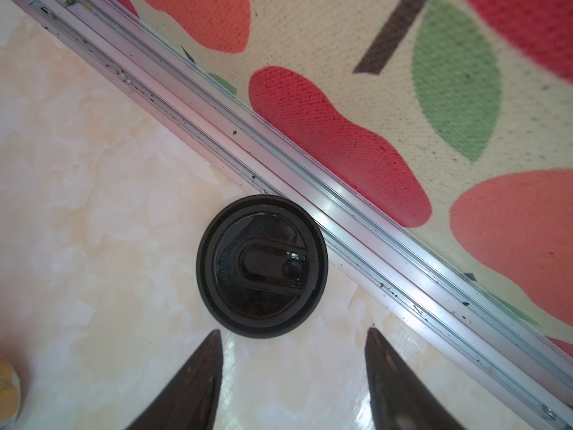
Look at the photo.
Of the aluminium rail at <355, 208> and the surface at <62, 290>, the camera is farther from the aluminium rail at <355, 208>.
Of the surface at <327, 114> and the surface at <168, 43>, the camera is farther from the surface at <168, 43>.
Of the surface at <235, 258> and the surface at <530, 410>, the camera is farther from the surface at <530, 410>.
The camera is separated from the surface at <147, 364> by 16 cm.
